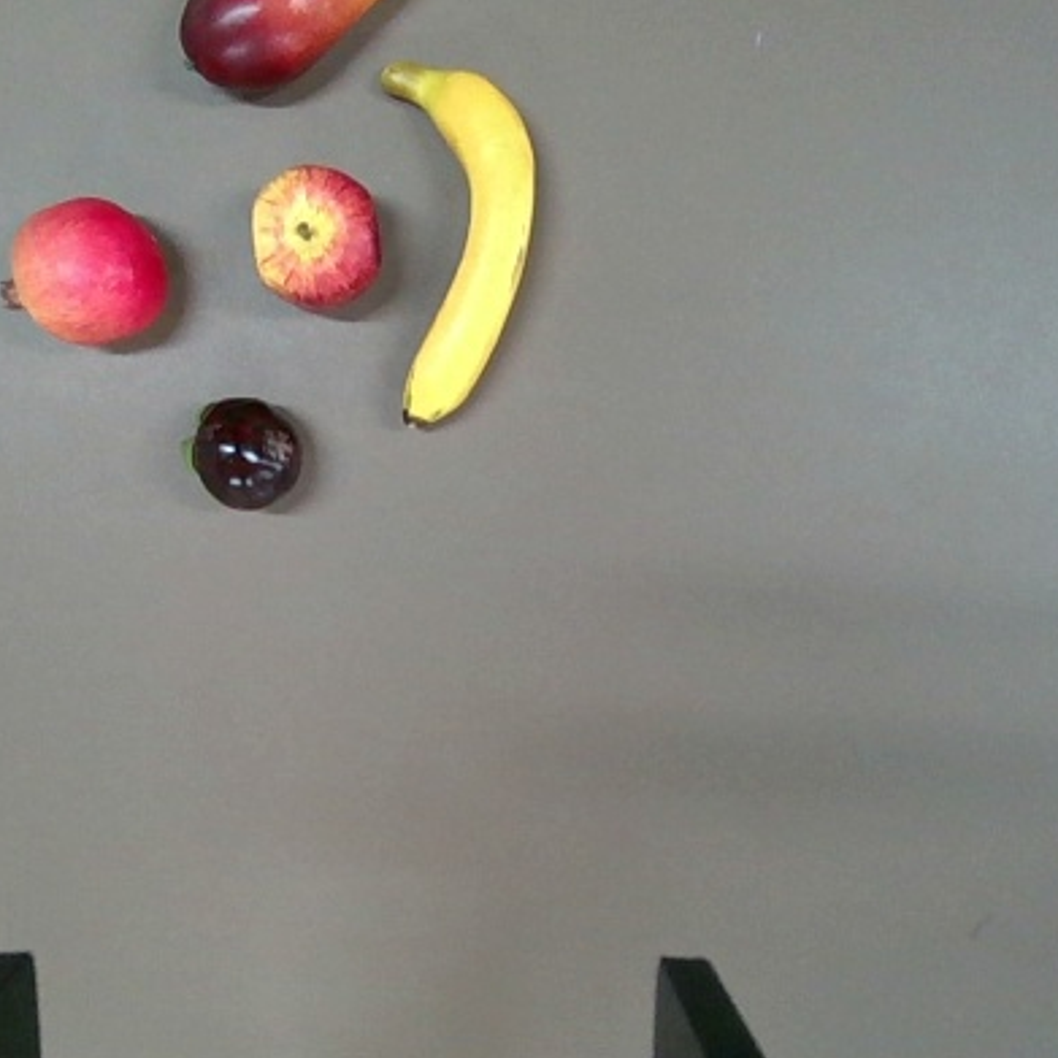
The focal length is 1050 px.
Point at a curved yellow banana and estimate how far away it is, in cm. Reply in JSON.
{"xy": [485, 131], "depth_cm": 53.7}
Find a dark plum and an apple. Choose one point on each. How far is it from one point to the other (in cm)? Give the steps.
Dark plum: pixel (244, 453), depth ≈ 55.9 cm
Apple: pixel (315, 217), depth ≈ 52.5 cm
Gap across the image ≈ 12.0 cm
Depth gap = 55.9 - 52.5 = 3.4 cm
Distance = √(gap across the image² + depth gap²) = √(12.0² + 3.4²) = 12.5 cm
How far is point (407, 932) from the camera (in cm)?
65.9
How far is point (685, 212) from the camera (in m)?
0.573
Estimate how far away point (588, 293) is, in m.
0.584
